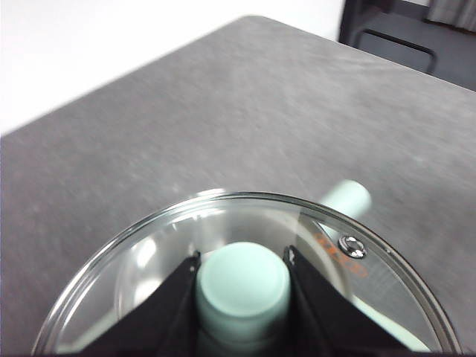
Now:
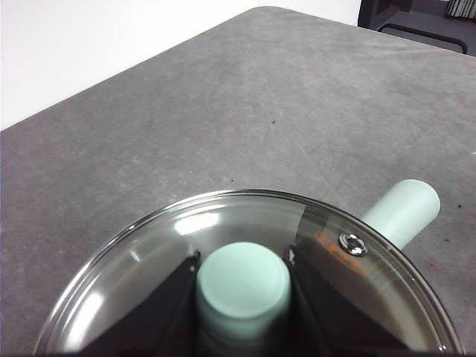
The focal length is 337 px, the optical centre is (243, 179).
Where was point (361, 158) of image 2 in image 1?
[327, 160]
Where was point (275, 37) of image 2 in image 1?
[261, 47]
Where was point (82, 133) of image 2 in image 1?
[95, 129]
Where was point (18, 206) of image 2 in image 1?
[47, 190]
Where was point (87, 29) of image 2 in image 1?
[98, 36]
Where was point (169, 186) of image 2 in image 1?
[172, 177]
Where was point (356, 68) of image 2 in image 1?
[329, 81]
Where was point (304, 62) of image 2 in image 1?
[286, 73]
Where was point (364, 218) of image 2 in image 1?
hidden
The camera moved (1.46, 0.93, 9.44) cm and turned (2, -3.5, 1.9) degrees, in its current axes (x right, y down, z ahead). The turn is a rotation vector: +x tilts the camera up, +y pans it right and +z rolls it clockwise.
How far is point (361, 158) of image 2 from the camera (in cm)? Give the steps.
Match in image 1: (327, 160)
Lens distortion: small
With the camera's turn undone = (327, 160) rotated by (-2, 3.5, -1.9) degrees = (349, 168)
Shift in x = 349 - 361 = -12 px
Pixels from centre = 349 - 243 = 106 px
Depth = (focal length · move right - pixels from centre · move ahead) / shift = (337 · 1.46 - 106 · 9.44) / (-12) = (492.02 - 1000.64) / (-12) = -508.62 / (-12) = 42.4 cm
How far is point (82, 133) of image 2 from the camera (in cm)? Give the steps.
Match in image 1: (95, 129)
Lens distortion: small
With the camera's turn undone = (95, 129) rotated by (-2, 3.5, -1.9) degrees = (118, 146)
Shift in x = 118 - 82 = 36 px
Pixels from centre = 118 - 243 = -125 px
Depth = (focal length · move right - pixels from centre · move ahead) / shift = (337 · 1.46 - (-125) · 9.44) / 36 = (492.02 - (-1180)) / 36 = 1672.02 / 36 = 46.4 cm
